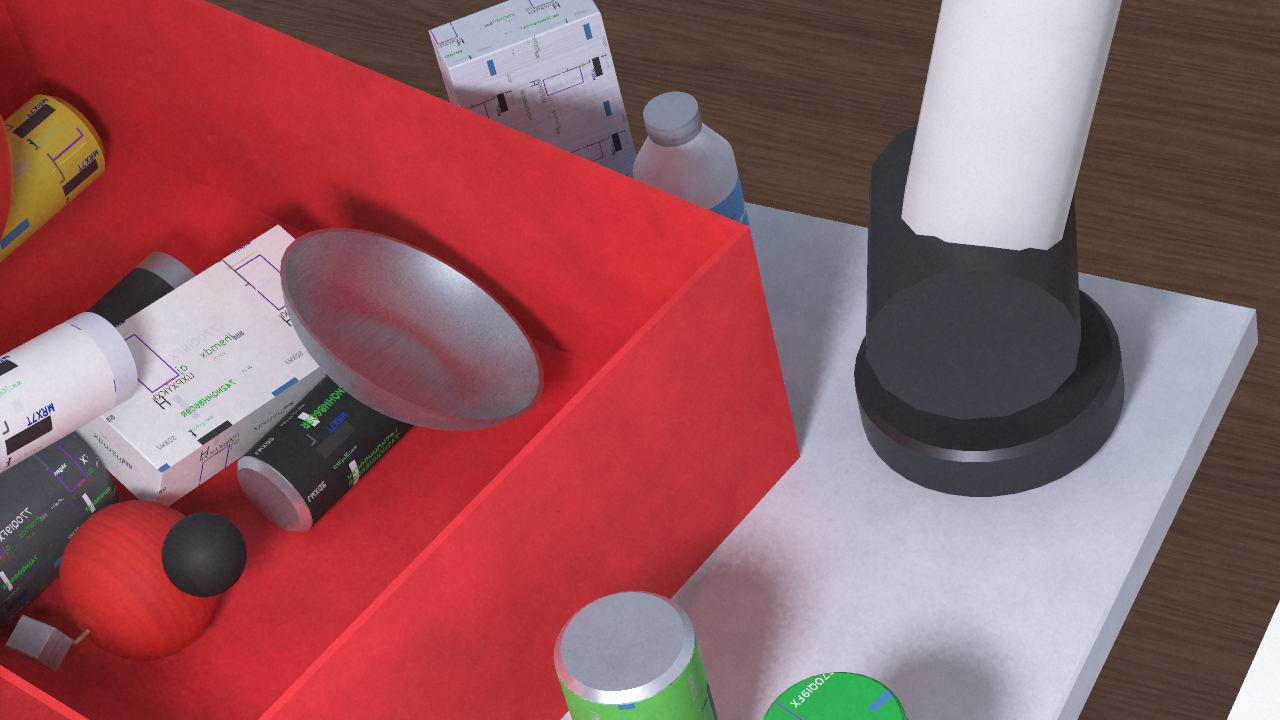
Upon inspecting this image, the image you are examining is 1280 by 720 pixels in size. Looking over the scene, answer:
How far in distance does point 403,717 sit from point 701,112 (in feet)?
5.999

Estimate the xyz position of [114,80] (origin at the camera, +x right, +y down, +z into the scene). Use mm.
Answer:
(-318, -169, 1867)

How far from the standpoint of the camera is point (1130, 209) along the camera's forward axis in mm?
2994

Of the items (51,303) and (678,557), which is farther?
(51,303)

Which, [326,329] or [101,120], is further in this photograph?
[101,120]

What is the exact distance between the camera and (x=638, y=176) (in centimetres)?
168.1

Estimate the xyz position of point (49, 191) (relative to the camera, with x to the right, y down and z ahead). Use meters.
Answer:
(-0.354, -0.101, 1.853)

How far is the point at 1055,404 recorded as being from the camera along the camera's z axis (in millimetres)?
1587

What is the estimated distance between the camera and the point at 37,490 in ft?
5.334

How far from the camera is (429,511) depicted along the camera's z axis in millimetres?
1660

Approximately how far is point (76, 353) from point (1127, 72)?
1.754 metres

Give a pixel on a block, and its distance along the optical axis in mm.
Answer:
(39,643), 1569 mm

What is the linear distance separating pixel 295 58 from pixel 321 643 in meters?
0.327

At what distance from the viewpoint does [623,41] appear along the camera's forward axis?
3.314m

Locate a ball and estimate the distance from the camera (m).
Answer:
(204, 554), 1.539 m

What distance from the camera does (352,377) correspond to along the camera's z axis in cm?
156.3

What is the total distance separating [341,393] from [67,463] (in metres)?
0.149

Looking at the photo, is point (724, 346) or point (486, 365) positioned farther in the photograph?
point (486, 365)

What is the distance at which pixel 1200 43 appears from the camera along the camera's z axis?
3.141m
